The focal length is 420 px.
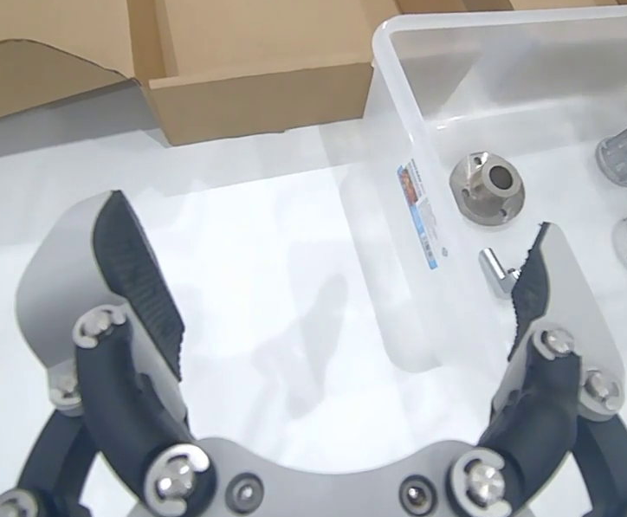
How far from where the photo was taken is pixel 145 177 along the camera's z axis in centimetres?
26.8

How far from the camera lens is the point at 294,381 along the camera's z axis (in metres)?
0.25

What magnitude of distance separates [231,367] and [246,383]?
12 millimetres

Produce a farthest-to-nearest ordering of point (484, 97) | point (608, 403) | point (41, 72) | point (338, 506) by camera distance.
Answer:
point (484, 97), point (41, 72), point (608, 403), point (338, 506)

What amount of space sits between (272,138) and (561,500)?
0.29 m

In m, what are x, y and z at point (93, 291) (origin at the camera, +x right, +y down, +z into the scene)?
(-0.047, 0.007, 0.089)

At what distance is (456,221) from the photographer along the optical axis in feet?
0.66

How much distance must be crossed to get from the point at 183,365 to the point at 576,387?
21.0 cm

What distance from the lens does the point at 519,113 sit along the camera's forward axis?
33.0 cm

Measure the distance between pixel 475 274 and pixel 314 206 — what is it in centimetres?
11.9

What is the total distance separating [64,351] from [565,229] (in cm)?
33.1

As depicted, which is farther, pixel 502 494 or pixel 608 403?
pixel 608 403

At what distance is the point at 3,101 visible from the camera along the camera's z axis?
204 mm

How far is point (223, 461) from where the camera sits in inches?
2.59

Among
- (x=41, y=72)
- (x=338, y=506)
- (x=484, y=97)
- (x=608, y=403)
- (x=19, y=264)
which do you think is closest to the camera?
(x=338, y=506)

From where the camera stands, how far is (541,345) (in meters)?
0.09

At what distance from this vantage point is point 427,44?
0.23 meters

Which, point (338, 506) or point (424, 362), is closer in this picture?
point (338, 506)

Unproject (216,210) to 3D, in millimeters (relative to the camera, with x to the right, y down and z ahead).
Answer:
(-64, -31, 270)

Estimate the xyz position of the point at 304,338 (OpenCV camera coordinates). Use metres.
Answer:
(-0.005, 0.048, 0.260)

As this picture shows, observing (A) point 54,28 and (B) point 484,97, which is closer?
(A) point 54,28

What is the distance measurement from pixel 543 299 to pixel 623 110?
360 millimetres

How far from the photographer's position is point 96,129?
0.27 meters
